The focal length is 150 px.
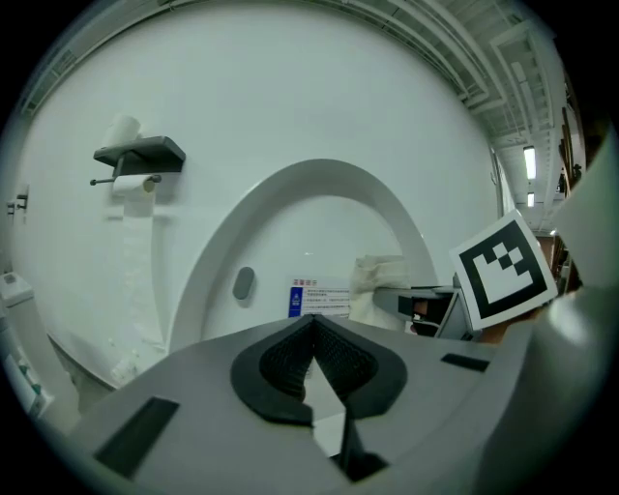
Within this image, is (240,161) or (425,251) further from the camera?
(240,161)

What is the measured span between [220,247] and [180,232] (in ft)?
0.841

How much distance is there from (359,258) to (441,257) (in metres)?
0.570

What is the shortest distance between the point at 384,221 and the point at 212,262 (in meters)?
0.283

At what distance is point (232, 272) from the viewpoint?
163 mm

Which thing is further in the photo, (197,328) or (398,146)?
(398,146)

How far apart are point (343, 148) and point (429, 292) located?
1.343 ft

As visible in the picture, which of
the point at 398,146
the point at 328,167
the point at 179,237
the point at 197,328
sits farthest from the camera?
the point at 398,146

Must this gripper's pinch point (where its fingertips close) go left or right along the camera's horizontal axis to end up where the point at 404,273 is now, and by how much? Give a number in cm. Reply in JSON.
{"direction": "right", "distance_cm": 12.1}

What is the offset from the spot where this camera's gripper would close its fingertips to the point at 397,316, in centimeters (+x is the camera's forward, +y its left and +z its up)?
(3.1, -9.1, -2.6)

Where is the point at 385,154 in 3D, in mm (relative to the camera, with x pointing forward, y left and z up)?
(402, -248, 305)

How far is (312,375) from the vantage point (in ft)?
0.590

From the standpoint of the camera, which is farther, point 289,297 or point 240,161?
point 240,161

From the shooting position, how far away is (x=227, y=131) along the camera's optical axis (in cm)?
28.3

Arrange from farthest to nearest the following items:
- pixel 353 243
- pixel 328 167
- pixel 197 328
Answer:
pixel 353 243
pixel 328 167
pixel 197 328

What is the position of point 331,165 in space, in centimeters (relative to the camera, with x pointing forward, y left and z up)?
(20.0, -3.2, 12.1)

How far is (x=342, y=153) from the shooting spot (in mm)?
364

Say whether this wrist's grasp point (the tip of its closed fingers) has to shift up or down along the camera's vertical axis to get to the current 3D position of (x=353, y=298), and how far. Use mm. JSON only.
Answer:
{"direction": "down", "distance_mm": 28}

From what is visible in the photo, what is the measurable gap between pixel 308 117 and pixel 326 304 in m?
0.464

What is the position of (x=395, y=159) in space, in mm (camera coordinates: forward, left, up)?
(414, -290, 300)

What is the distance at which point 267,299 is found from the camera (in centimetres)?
17.6

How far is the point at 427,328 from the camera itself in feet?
0.358

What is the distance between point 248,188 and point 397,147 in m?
0.513

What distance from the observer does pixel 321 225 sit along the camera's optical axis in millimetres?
218

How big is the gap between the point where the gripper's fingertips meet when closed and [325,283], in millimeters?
99

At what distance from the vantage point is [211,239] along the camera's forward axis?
0.116 metres

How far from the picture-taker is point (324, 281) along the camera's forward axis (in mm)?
207
